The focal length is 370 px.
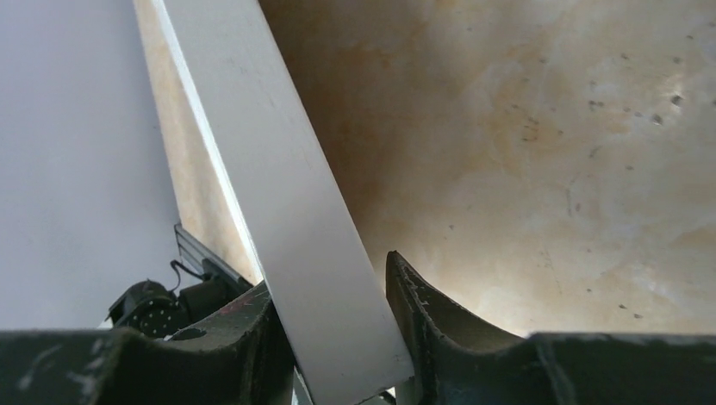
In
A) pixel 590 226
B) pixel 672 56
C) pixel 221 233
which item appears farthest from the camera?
pixel 221 233

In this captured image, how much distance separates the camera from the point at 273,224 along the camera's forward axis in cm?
9.7

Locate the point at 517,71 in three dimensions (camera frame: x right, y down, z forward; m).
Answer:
(0.068, -0.055, 0.157)

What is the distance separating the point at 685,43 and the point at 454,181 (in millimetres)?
103

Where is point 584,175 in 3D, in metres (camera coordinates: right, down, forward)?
(0.090, -0.011, 0.146)

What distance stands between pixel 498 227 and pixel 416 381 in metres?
0.12

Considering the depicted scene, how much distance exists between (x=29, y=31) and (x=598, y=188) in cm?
84.2

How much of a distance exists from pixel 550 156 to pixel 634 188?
3.2cm

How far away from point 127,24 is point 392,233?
73.0 cm

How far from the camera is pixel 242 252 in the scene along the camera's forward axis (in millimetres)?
496

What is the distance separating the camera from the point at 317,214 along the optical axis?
0.324 feet

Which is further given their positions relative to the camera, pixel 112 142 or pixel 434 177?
pixel 112 142

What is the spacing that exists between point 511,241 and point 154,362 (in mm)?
170

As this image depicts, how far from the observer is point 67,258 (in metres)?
0.70

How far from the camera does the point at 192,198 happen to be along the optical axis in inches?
24.99

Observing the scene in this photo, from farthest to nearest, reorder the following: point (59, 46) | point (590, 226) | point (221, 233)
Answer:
point (59, 46) > point (221, 233) > point (590, 226)

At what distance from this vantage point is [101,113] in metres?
0.69

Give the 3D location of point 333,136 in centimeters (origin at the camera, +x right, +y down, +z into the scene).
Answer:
(-1.7, -4.8, 27.1)

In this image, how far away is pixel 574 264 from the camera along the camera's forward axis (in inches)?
6.20

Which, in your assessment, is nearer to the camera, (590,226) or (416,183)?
(590,226)

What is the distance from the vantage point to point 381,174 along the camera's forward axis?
0.24 metres

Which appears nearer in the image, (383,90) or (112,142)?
(383,90)

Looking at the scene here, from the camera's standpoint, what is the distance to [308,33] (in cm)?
26.5
